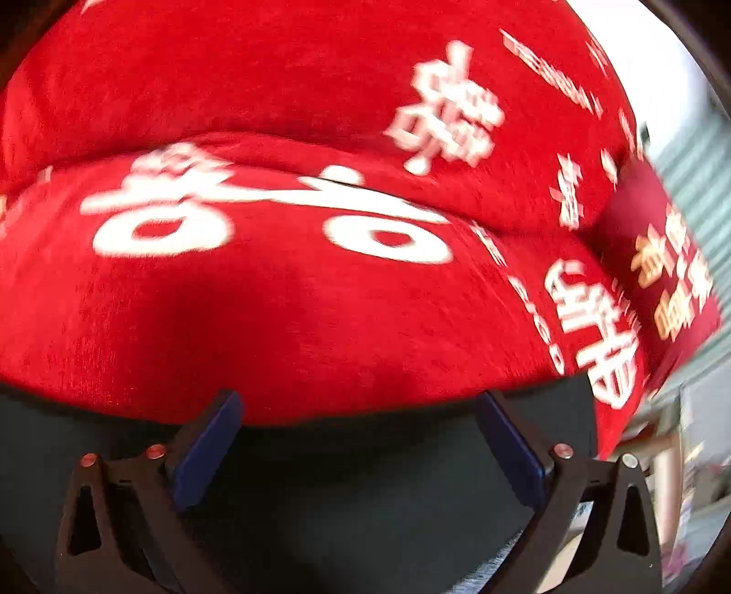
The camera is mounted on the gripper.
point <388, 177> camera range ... 293 millimetres.
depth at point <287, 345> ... 146 millimetres.
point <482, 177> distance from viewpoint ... 355 millimetres.
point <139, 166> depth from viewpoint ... 193 millimetres.
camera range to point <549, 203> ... 389 millimetres.
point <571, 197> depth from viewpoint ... 414 millimetres.
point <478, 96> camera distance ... 276 millimetres.
